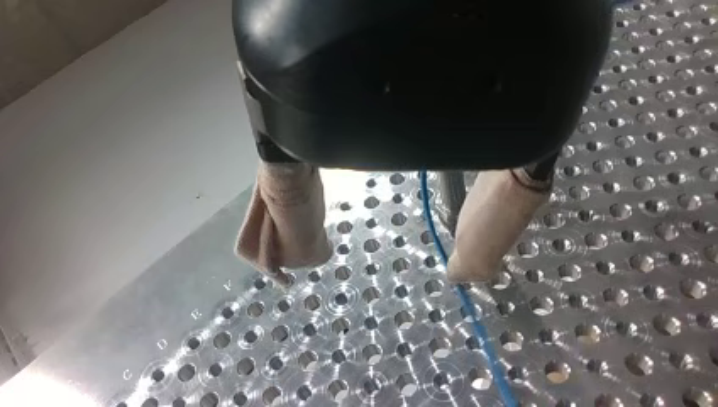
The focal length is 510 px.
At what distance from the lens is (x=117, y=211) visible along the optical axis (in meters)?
1.408

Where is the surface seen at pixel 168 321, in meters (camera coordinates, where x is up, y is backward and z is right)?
(-0.049, -0.251, -0.096)

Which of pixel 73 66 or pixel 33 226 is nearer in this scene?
pixel 33 226

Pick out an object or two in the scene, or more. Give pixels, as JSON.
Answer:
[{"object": "cable", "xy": [441, 255]}]

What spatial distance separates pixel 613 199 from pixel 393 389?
0.428 feet

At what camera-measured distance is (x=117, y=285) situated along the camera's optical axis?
1237mm

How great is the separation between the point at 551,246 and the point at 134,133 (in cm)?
164.2

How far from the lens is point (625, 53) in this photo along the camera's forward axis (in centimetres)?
29.5

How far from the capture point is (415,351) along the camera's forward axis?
0.692 feet

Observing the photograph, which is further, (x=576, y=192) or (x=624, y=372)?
(x=576, y=192)

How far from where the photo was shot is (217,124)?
1.545 meters

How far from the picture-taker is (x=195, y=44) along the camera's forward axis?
74.62 inches

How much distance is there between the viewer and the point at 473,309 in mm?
217

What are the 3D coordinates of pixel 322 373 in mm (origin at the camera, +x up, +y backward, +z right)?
(-64, -215, -18)

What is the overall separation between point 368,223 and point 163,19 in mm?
2178

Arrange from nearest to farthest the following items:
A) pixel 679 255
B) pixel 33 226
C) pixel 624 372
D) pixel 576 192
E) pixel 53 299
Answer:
pixel 624 372, pixel 679 255, pixel 576 192, pixel 53 299, pixel 33 226

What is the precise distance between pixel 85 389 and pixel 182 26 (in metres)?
2.060

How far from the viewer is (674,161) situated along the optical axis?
239 millimetres
